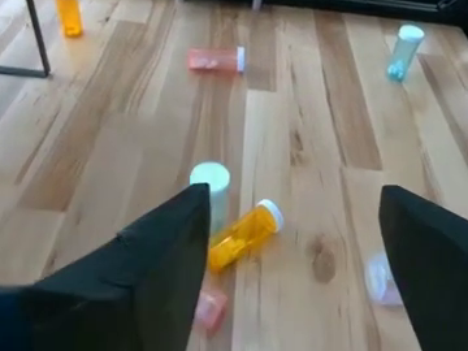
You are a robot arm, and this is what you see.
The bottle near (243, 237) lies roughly 215 millimeters from the fingertips.
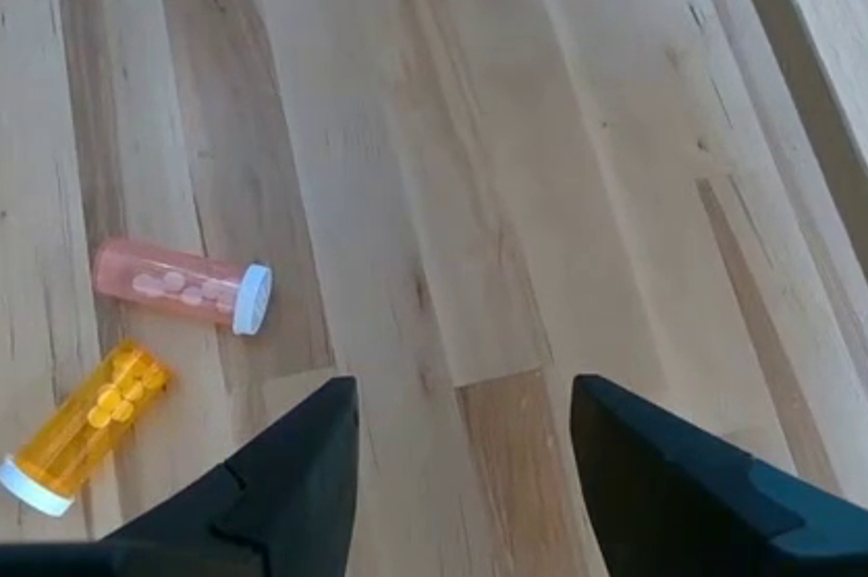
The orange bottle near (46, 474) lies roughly 183 millimeters from the fingertips.
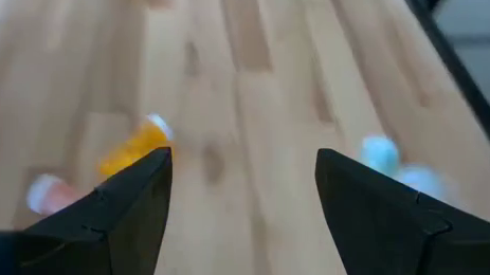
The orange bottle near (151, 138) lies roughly 180 millimeters from the fingertips.
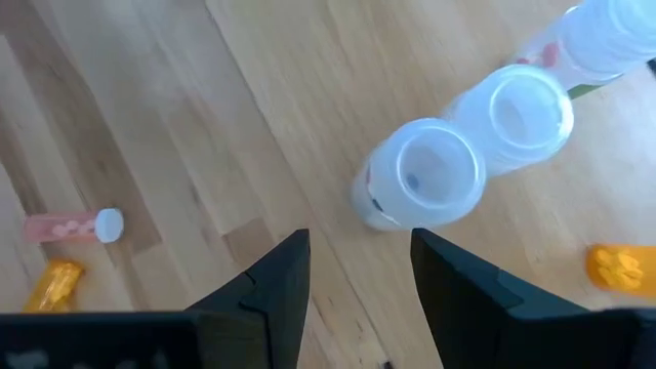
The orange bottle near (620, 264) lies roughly 125 millimeters from the fingertips.
